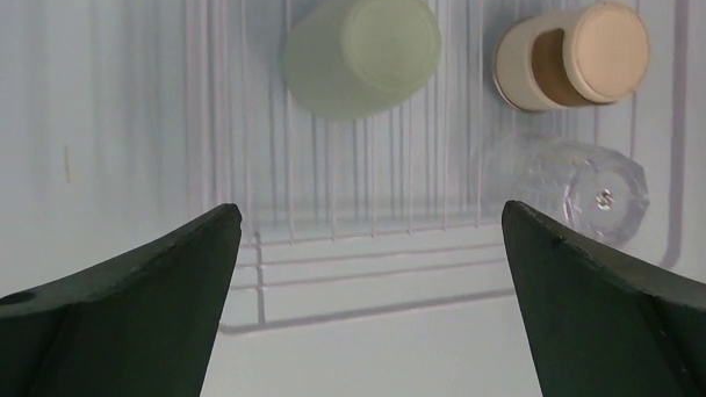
Q1. To tow the tan-topped cup at column 563, row 59 toward the nearer side edge of the picture, do you pull it left?
A1. no

Q2. For a narrow frame that holds only half the photo, left or right, which half should go in so the tan-topped cup at column 563, row 59 is excluded?
A2. left

